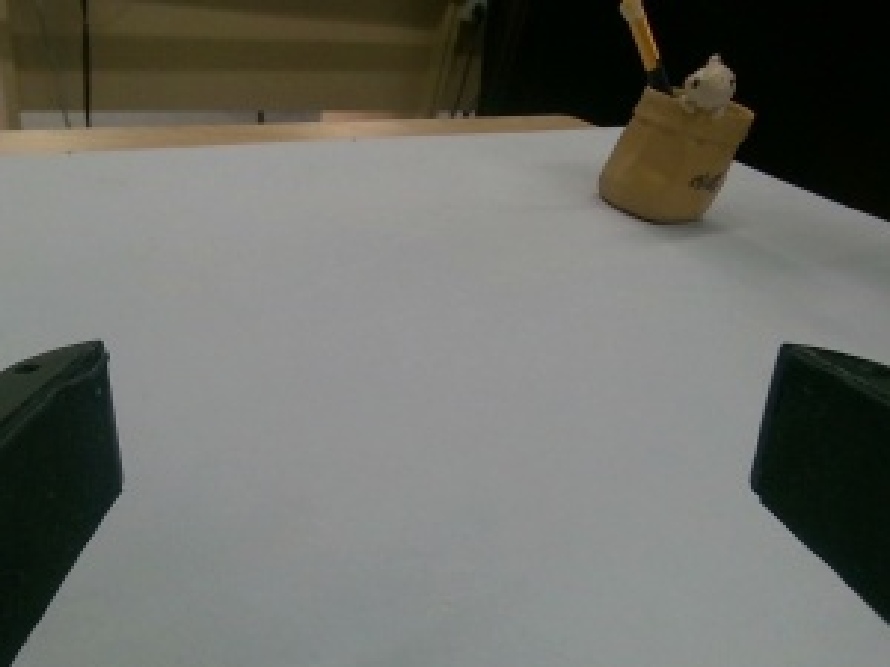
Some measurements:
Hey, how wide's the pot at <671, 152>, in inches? About 3.1 in.
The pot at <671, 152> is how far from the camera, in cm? About 41.6 cm.
